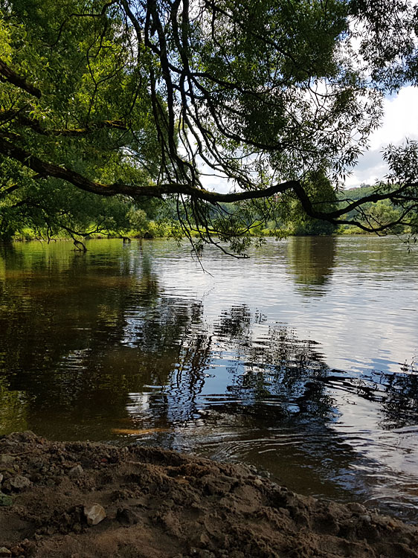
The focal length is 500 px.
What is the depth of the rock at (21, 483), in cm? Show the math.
Edges: (8, 483), (31, 483)
True size: about 18.1 cm
Size in pixels = 31 - 8 = 23 px
Depth = focal length * true size / size in pixels = 500 * 18.1 / 23 = 393.5 cm
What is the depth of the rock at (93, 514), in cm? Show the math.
Edges: (85, 517), (105, 510)
True size: about 14.9 cm
Size in pixels = sqrt((105 - 85)^2 + (517 - 510)^2) = 21 px
Depth = focal length * true size / size in pixels = 500 * 14.9 / 21 = 354.8 cm
